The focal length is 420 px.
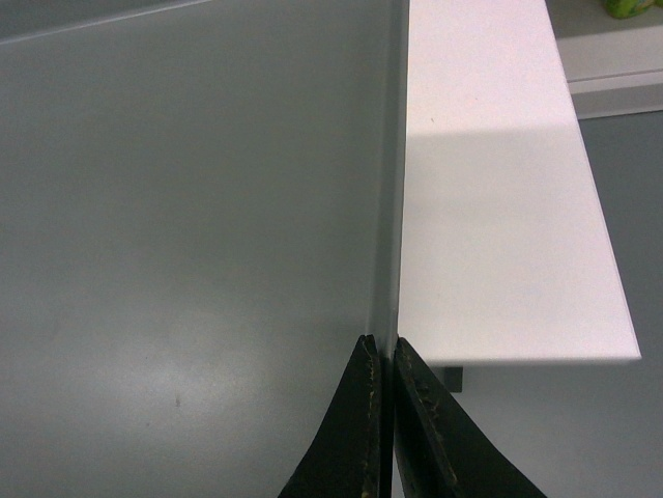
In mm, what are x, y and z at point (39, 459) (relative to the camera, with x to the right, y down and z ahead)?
(-88, 59, 121)

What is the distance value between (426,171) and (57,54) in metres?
0.233

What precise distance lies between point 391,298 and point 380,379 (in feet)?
0.097

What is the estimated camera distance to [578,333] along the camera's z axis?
0.243 metres

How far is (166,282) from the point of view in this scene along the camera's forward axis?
13.2 centimetres

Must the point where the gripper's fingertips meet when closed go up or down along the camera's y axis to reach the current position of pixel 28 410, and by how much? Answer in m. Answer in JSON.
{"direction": "down", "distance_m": 0.025}

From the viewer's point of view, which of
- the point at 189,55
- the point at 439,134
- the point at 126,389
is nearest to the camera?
the point at 126,389

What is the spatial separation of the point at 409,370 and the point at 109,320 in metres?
0.100

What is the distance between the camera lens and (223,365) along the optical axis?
11.7 cm

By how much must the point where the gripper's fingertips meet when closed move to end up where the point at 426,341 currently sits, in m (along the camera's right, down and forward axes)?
(0.044, 0.030, 0.157)

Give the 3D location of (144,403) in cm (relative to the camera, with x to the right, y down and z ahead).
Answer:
(-5.6, 4.2, 11.8)

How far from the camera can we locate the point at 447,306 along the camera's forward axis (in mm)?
265

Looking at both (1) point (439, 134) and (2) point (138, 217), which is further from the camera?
(1) point (439, 134)

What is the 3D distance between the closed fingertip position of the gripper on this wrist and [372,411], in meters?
0.028

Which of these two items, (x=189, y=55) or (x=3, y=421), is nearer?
(x=3, y=421)

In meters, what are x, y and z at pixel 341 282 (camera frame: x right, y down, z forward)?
(0.000, 0.007, 0.118)

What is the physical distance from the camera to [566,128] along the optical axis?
303 mm

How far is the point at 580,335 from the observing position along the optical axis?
242mm

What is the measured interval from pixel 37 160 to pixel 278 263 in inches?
5.00

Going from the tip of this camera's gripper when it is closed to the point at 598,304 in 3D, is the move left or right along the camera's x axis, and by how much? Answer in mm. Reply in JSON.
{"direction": "right", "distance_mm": 144}

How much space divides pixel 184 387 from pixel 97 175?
94 mm

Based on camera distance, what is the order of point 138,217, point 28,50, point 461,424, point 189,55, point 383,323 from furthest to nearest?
point 28,50
point 189,55
point 138,217
point 383,323
point 461,424

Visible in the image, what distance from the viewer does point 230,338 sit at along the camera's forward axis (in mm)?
119

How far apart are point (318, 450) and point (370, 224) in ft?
0.237

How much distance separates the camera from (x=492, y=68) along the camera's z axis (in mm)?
342

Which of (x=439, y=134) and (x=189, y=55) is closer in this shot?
(x=189, y=55)

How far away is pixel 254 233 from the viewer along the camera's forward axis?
131mm
